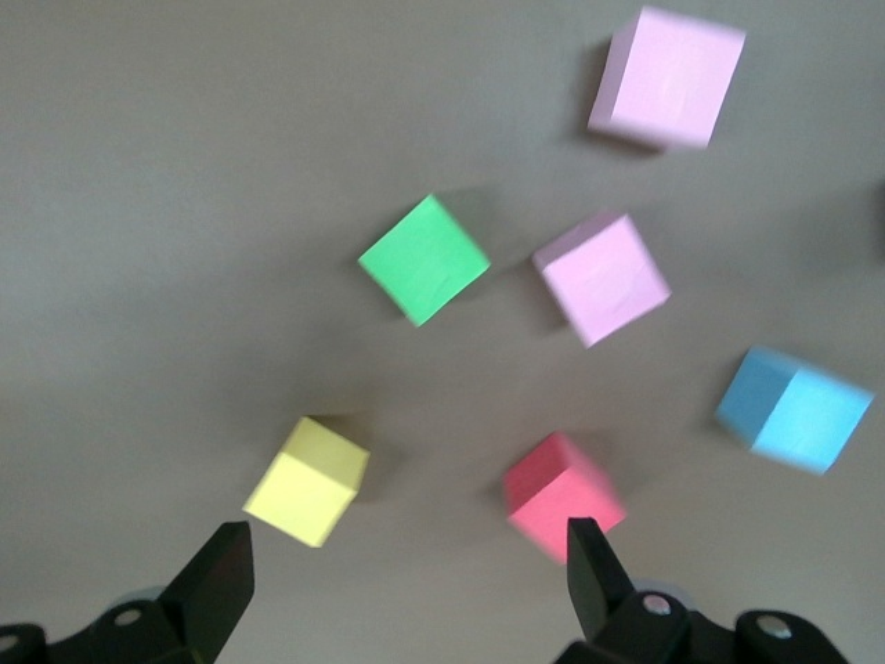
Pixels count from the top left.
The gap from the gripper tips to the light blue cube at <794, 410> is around 32.7 cm.
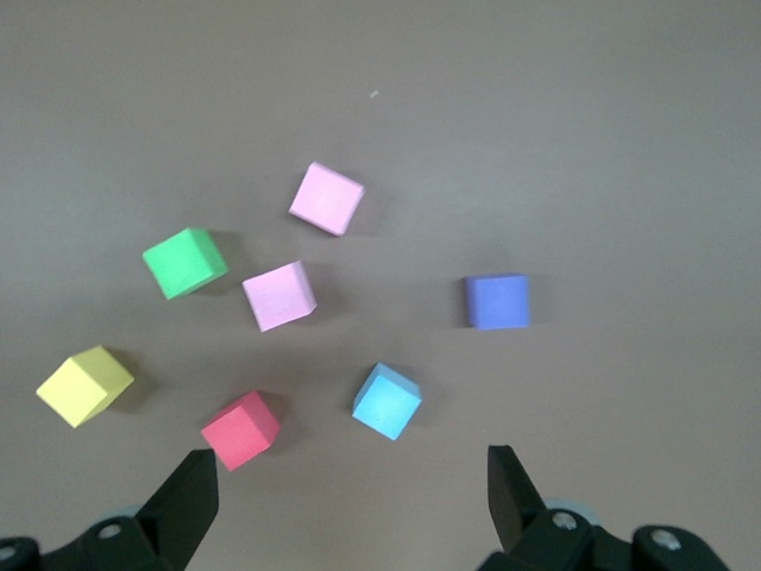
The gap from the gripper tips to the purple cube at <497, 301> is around 39.5 cm.
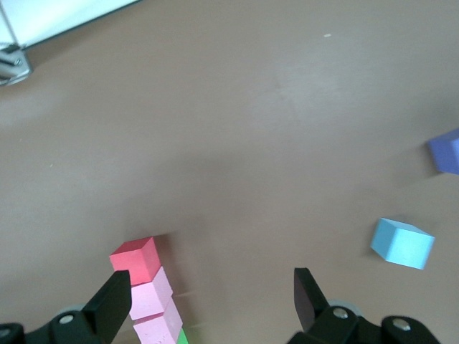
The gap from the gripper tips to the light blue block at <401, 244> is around 41.3 cm.
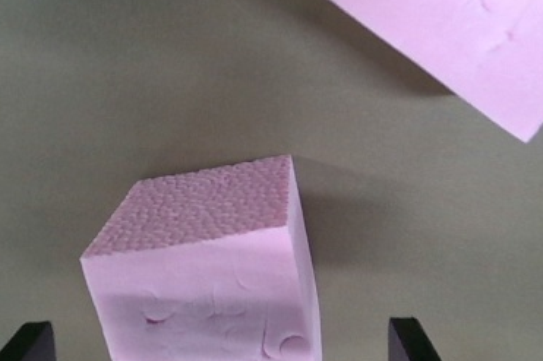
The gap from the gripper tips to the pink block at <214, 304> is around 1.0 cm.
